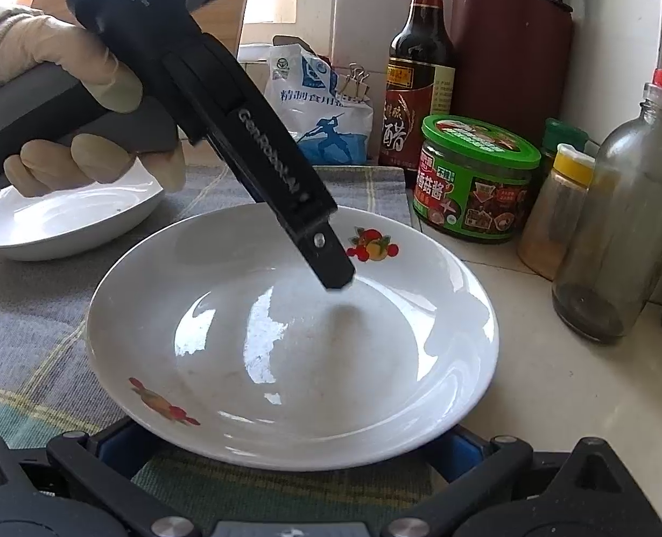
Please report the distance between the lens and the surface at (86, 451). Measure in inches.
2.7 in
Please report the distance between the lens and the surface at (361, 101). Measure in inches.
15.4 in
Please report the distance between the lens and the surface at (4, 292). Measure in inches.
7.6 in
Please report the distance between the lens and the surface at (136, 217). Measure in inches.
9.6 in
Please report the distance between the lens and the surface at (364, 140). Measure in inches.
14.9 in
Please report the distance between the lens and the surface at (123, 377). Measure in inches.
4.6 in
